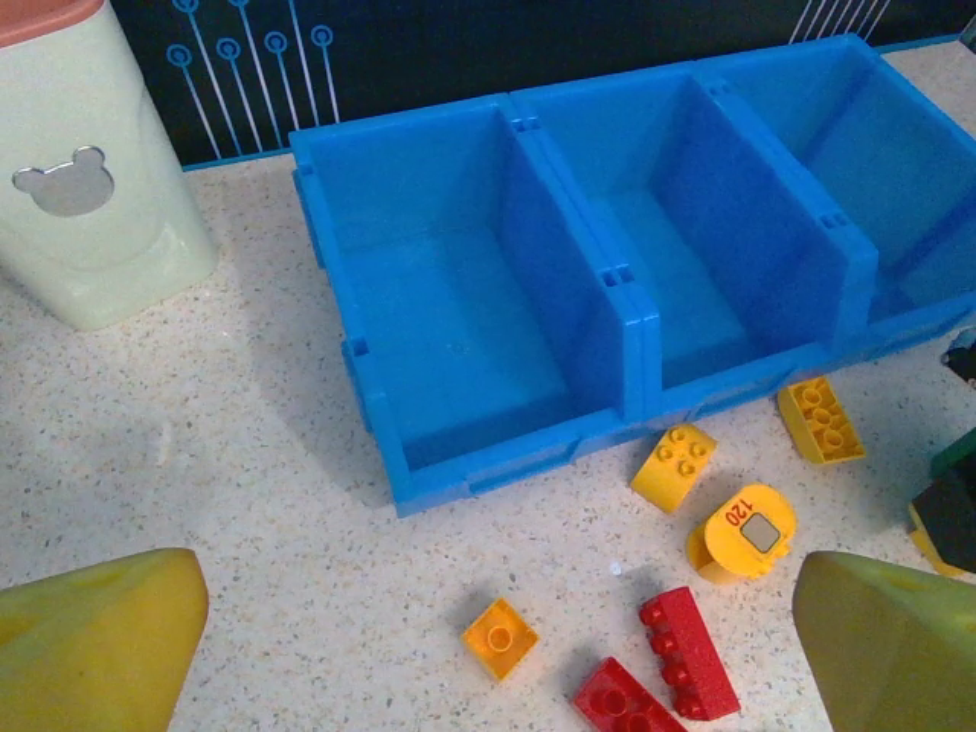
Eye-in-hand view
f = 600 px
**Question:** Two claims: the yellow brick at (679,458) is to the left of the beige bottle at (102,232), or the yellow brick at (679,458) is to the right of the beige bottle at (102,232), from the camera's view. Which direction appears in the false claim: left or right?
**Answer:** left

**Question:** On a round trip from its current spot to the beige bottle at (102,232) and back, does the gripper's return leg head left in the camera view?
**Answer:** no

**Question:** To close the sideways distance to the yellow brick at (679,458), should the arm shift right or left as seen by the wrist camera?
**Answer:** right

